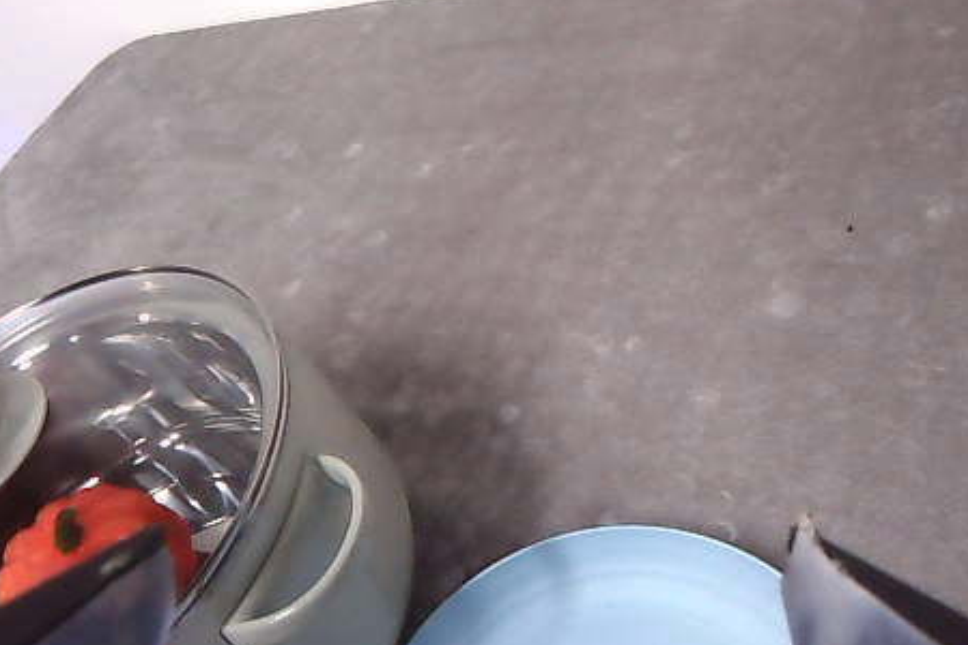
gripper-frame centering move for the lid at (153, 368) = Left by 156 millimeters, down by 98 millimeters.
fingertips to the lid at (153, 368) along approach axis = 319 millimeters.
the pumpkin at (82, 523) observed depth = 407 millimeters.
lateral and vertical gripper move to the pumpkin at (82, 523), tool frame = Left by 165 millimeters, down by 137 millimeters.
